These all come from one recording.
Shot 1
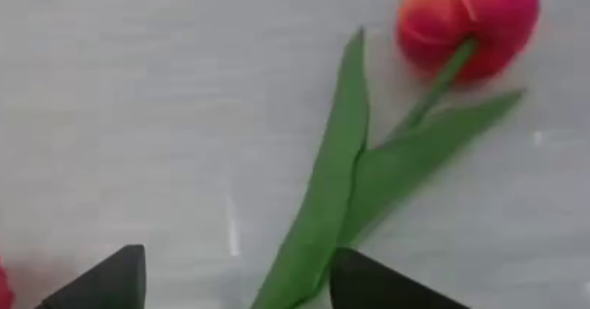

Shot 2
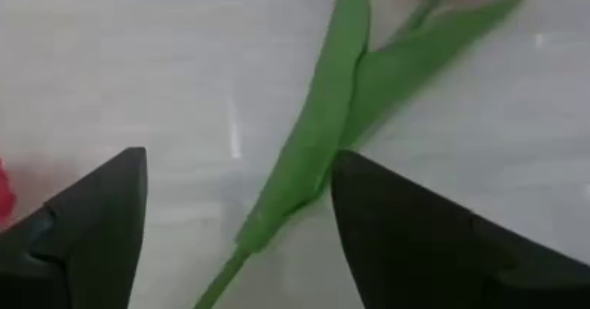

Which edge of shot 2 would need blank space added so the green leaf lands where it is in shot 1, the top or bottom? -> top
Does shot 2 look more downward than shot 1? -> yes
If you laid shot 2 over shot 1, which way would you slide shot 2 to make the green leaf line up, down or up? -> down
